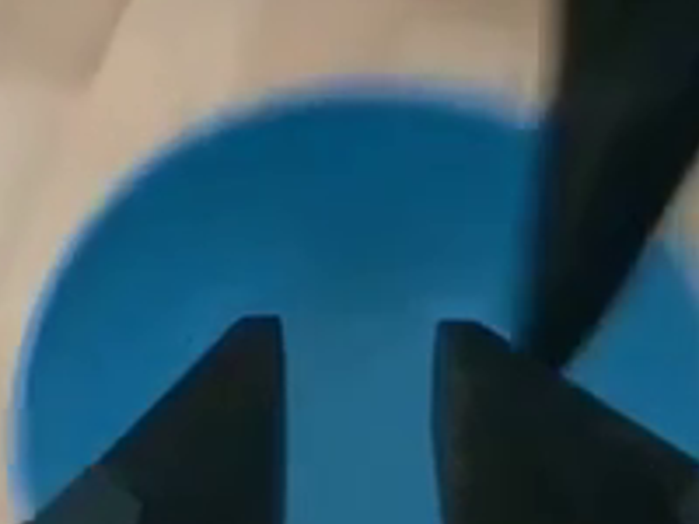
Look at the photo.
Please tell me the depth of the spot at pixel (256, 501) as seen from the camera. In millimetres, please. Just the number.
81
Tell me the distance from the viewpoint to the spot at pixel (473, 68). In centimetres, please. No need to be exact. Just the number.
36
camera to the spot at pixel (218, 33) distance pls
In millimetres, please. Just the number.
369
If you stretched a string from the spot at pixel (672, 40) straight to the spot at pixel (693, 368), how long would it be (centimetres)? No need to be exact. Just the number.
12
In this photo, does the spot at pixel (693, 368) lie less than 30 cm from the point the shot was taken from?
Yes.
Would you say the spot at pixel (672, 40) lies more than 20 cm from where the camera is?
No.
